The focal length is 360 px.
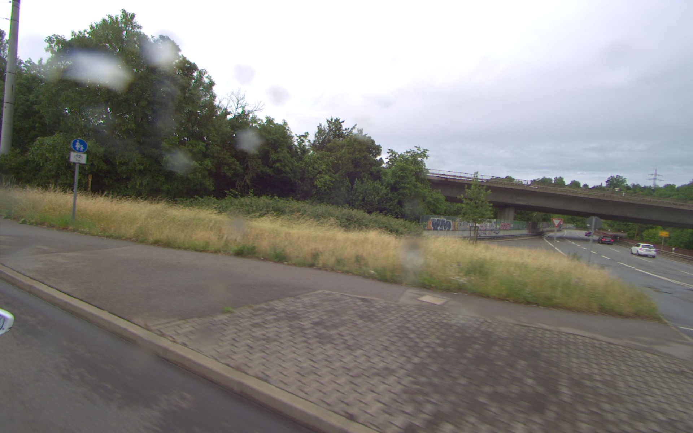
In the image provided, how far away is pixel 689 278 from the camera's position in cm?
2477

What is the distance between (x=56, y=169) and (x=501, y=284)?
85.4 ft

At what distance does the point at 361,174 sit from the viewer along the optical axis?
112ft

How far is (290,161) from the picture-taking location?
95.0 feet

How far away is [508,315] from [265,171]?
2315 cm

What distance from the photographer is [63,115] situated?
82.4ft

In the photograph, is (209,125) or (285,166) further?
(285,166)

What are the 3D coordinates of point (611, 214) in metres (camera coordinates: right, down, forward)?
(52.99, -2.19, 71.76)

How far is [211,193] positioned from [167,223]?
16.0m

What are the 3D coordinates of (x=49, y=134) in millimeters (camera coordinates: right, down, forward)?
(-19994, -5891, 23850)

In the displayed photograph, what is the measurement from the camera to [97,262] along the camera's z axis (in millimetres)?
6653

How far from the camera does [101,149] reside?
21.4 m

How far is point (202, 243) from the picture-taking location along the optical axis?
402 inches

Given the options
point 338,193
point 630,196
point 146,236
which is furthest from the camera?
point 630,196

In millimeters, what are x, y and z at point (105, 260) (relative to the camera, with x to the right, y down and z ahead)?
(-4685, 639, 6871)

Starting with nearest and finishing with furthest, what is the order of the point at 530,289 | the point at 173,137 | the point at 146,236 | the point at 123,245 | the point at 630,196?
1. the point at 530,289
2. the point at 123,245
3. the point at 146,236
4. the point at 173,137
5. the point at 630,196

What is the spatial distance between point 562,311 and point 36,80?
3372cm

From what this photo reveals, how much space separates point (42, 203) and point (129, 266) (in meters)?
8.20

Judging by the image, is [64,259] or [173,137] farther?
[173,137]

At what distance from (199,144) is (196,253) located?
17315 millimetres

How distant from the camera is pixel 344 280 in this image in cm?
836

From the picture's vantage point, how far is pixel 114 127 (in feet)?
75.2

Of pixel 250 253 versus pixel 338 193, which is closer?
pixel 250 253
